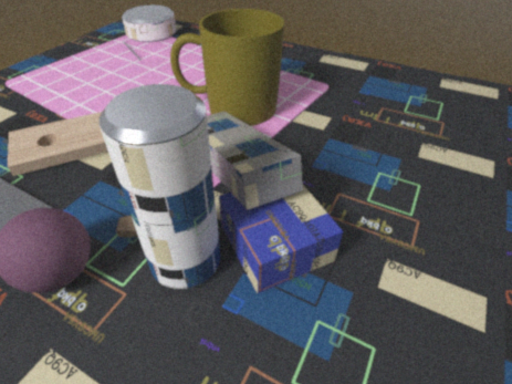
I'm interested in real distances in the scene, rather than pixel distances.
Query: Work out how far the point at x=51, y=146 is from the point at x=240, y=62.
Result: About 20.7 cm.
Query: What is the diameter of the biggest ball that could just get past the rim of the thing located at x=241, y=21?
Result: About 8.1 cm.
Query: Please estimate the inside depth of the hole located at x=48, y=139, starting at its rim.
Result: About 1.0 cm.
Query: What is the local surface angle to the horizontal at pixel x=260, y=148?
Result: About 17°.
